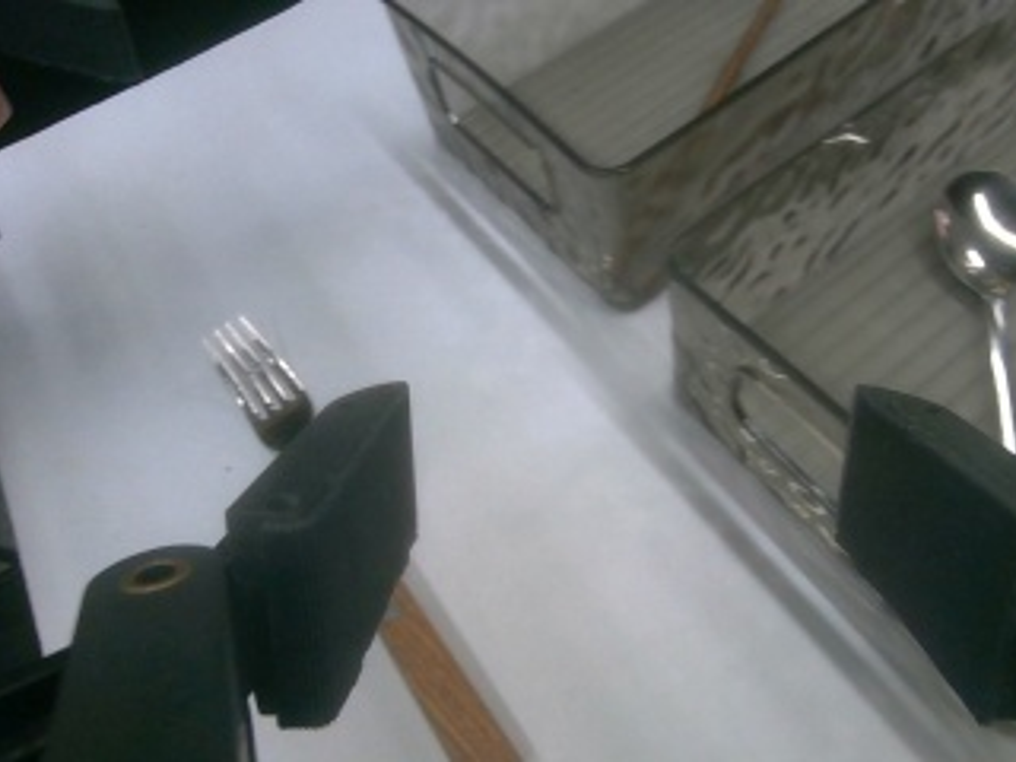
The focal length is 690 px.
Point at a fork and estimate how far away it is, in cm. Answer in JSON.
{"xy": [255, 369], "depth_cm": 28.1}
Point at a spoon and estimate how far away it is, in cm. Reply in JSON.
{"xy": [989, 230], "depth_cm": 24.4}
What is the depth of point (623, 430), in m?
0.25
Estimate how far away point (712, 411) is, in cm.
22.9
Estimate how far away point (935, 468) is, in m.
0.08
